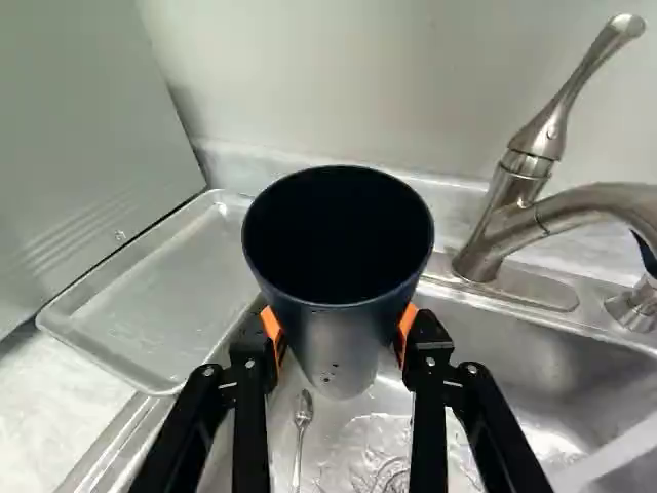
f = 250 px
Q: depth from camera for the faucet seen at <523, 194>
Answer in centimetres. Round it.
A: Approximately 24 centimetres.
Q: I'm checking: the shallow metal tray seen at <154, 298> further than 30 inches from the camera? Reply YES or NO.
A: NO.
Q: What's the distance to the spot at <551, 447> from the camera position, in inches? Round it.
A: Approximately 14 inches.
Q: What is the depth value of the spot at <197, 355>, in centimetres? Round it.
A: Approximately 27 centimetres.
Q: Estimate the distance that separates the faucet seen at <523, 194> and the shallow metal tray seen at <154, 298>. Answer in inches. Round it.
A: Approximately 18 inches.
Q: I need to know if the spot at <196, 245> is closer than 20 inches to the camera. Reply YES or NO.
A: YES.
